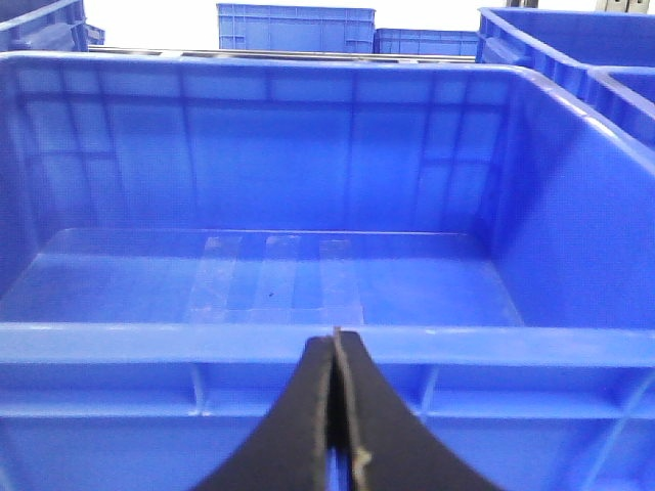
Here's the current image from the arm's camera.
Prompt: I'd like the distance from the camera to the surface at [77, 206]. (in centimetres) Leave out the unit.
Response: 44.4

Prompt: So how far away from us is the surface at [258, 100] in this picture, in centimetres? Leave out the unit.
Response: 39.8

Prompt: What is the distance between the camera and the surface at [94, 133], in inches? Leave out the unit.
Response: 16.2

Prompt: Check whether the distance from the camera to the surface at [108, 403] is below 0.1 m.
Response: No.

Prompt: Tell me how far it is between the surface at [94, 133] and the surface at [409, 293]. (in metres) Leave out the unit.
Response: 0.286

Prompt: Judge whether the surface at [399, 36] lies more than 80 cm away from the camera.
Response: Yes.

